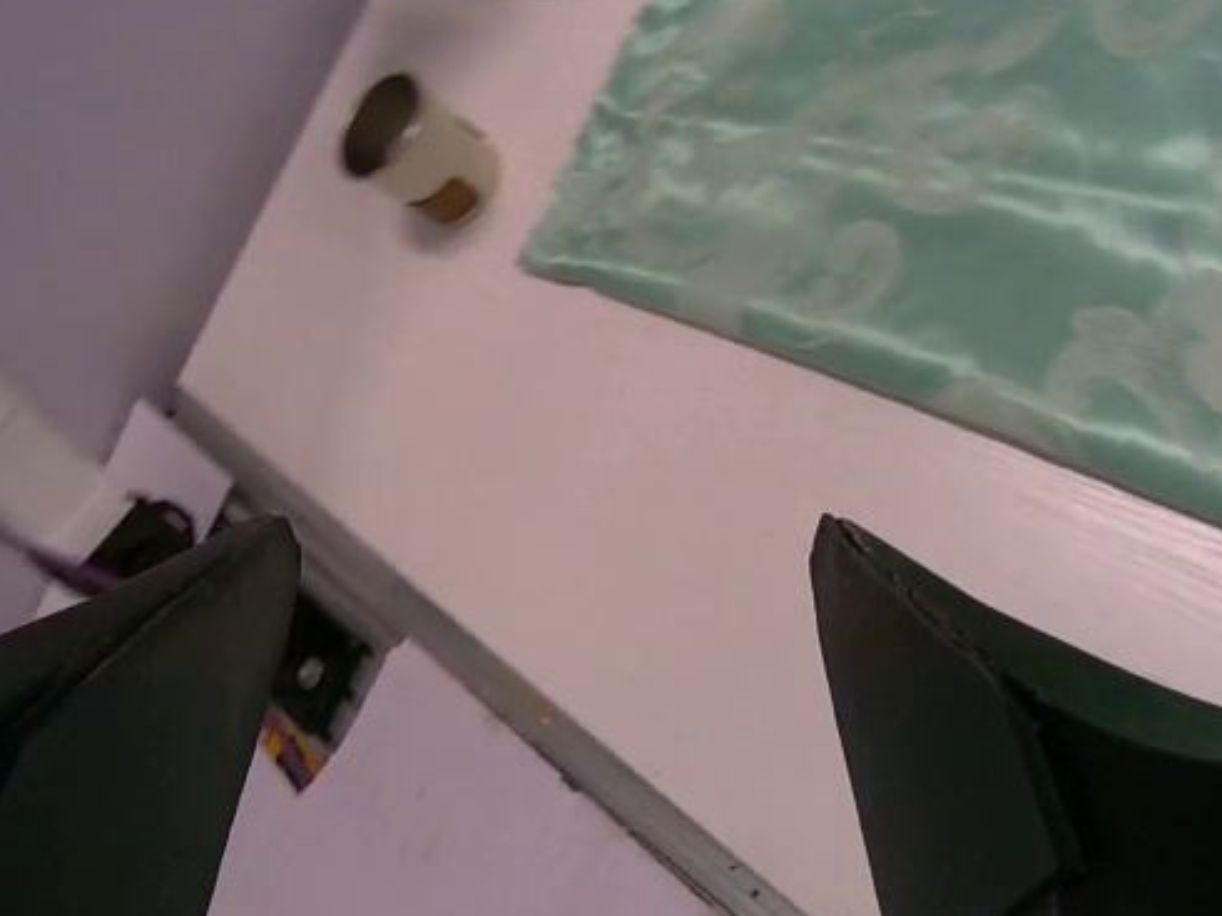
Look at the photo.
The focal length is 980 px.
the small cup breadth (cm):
6.5
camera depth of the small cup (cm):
60.3
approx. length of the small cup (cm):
10.4
